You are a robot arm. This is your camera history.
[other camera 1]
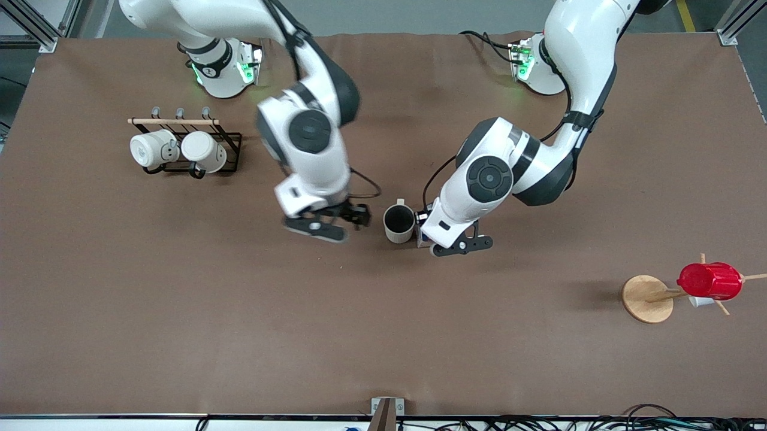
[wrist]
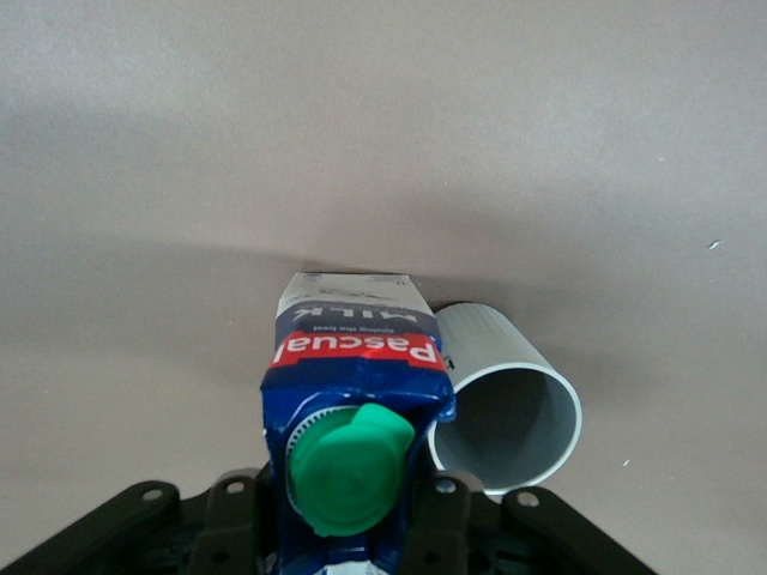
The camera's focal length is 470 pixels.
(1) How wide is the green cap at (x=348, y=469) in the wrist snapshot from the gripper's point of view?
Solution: 3.0 centimeters
